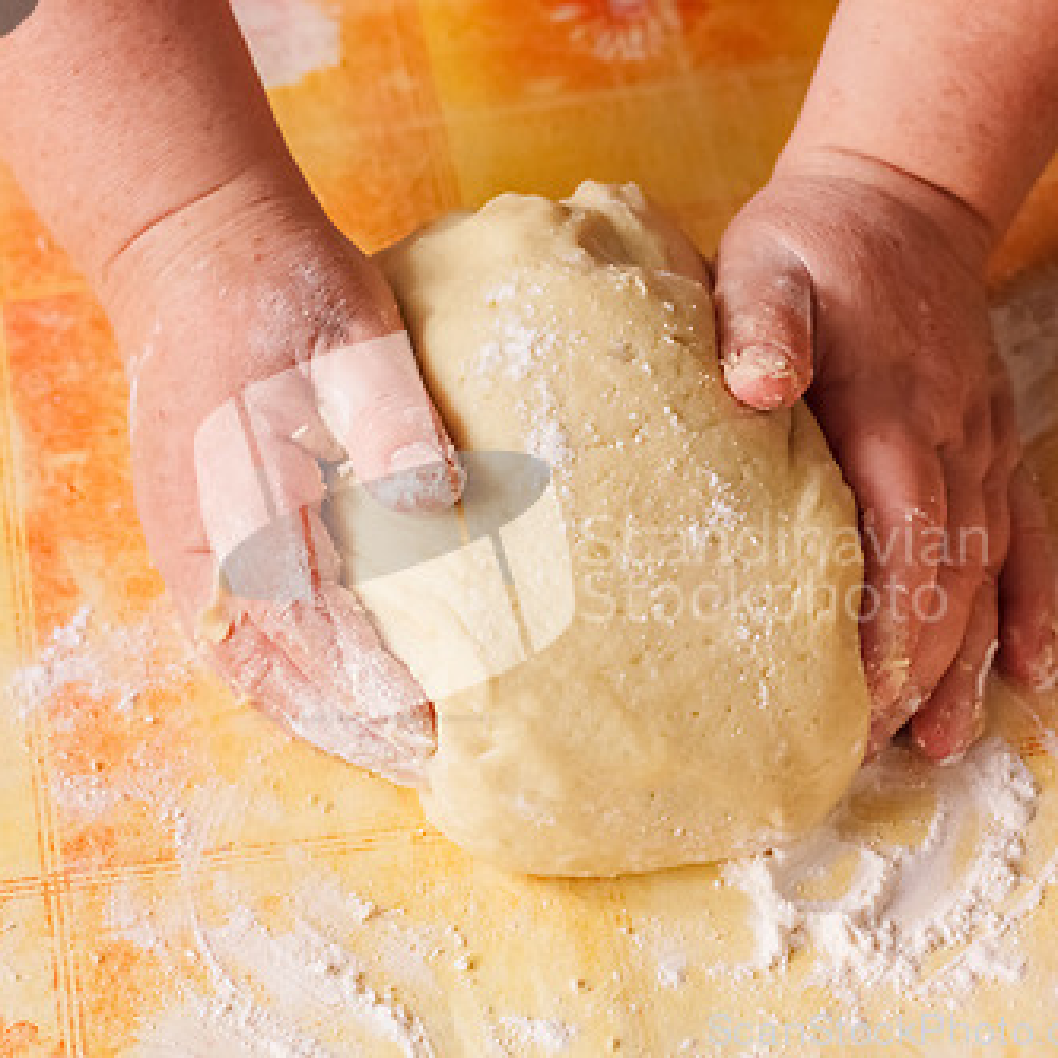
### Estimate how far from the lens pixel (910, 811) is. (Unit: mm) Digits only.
834

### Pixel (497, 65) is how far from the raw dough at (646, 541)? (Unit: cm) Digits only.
33.5

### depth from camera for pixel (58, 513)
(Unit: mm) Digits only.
902

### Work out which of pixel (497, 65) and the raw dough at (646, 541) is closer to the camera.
raw dough at (646, 541)

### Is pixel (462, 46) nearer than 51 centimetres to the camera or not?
No

